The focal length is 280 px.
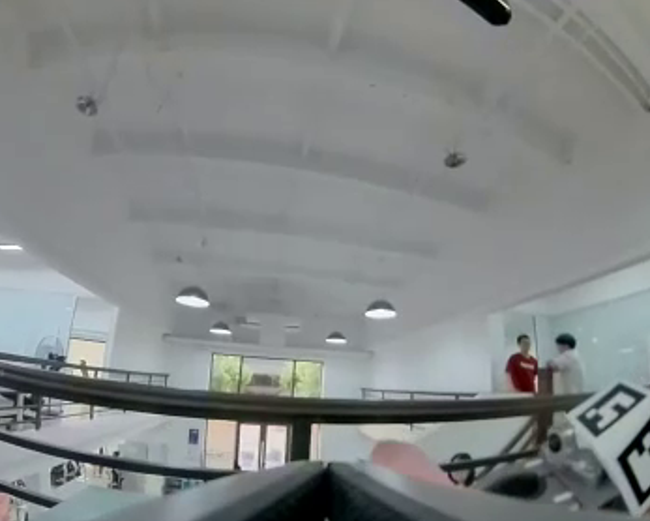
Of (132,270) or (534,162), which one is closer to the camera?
(534,162)

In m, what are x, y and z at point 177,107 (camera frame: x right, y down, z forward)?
(-1.624, -1.780, 2.898)

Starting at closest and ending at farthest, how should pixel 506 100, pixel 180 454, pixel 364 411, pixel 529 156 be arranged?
pixel 364 411 < pixel 506 100 < pixel 529 156 < pixel 180 454

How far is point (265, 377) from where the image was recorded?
19.291ft

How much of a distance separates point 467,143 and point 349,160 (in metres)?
1.462

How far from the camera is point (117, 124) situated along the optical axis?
2964mm

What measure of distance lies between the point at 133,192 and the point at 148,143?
1.168 meters

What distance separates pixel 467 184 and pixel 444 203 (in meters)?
0.486

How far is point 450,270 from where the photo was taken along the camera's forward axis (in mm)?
5239

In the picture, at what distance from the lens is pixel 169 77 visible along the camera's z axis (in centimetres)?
254.0

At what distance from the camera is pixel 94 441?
2.883m

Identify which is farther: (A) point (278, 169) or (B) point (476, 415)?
(A) point (278, 169)

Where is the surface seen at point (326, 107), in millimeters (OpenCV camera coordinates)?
(22, -1667, 3000)

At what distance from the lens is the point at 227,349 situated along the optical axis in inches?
237.47

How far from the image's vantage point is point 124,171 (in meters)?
3.684

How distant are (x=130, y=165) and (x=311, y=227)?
3016 mm

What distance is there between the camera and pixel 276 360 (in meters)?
6.081

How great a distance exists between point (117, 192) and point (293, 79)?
3.274 meters

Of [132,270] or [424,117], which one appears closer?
[424,117]

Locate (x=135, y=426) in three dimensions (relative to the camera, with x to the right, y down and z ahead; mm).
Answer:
(-3803, 3115, 4291)

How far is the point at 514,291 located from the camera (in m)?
3.768

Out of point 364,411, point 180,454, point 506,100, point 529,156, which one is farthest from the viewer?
point 180,454

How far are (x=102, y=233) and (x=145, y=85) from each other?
2.613m
